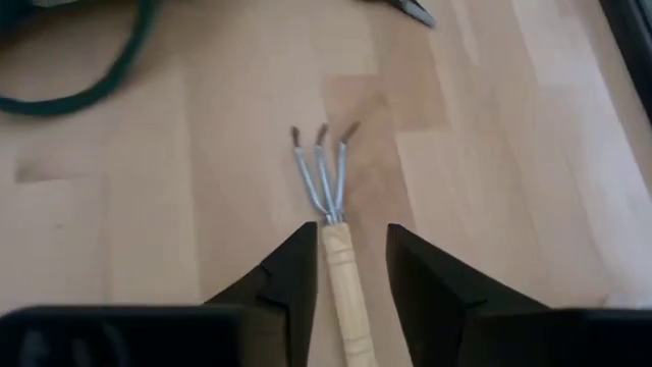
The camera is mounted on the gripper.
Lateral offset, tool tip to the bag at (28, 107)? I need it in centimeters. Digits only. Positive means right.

-18

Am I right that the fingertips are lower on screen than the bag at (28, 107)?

Yes.

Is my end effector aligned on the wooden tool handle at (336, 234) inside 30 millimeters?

No.

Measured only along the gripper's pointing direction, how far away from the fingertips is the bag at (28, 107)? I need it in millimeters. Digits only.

96

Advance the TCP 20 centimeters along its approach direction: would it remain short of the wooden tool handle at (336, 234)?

No.

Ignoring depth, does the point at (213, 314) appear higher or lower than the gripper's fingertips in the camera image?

Lower.

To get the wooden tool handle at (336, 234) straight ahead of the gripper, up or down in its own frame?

down

